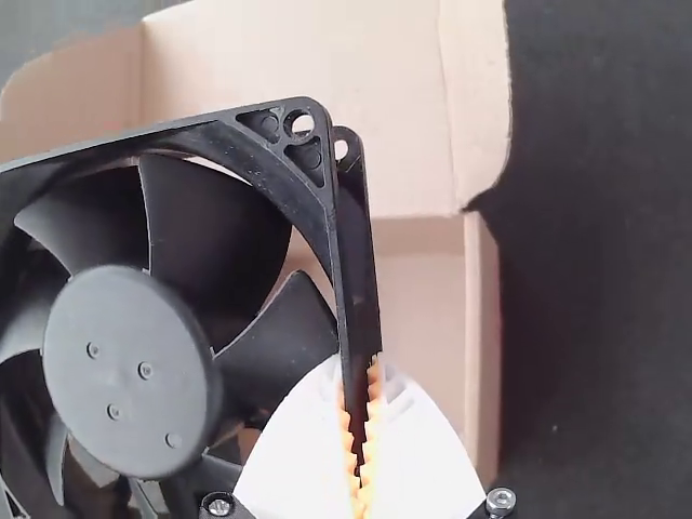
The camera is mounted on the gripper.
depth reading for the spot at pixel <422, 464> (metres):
0.11
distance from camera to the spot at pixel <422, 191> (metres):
0.25
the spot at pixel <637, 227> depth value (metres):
0.30
